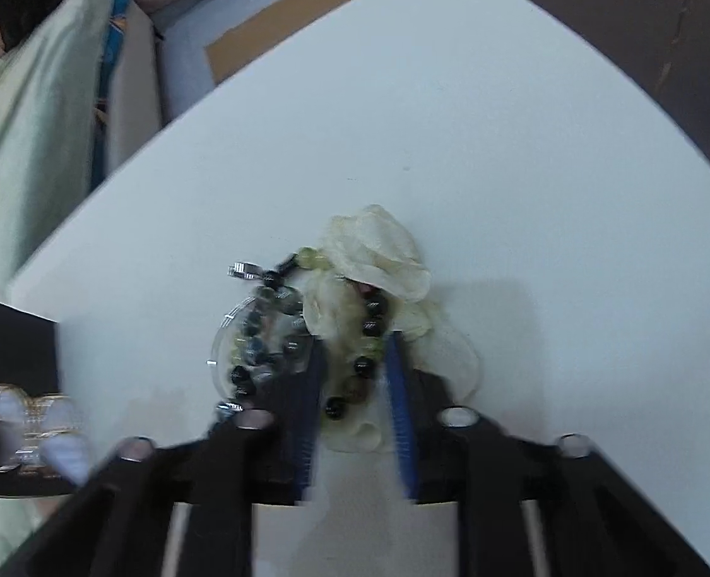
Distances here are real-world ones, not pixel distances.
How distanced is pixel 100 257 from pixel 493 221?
220 mm

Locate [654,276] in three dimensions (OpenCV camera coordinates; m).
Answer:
(0.102, -0.001, 0.104)

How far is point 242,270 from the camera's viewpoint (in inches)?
6.23

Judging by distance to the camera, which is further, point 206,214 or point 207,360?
point 206,214

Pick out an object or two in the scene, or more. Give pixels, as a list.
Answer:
- silver ring (245, 272)

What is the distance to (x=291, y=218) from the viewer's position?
0.160 metres

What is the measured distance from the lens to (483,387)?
0.390ft

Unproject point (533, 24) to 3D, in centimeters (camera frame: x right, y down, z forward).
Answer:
(8.8, -12.5, 14.0)

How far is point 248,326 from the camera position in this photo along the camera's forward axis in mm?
141

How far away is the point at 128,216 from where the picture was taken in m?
0.203

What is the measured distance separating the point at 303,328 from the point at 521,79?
13.7 centimetres

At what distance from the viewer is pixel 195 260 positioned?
174 millimetres

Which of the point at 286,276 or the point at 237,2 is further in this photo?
the point at 237,2

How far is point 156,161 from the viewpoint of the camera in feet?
0.681

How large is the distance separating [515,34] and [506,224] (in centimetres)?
10.0

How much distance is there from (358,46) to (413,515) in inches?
8.34

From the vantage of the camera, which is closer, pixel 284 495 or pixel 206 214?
pixel 284 495

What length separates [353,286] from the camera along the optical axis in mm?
129
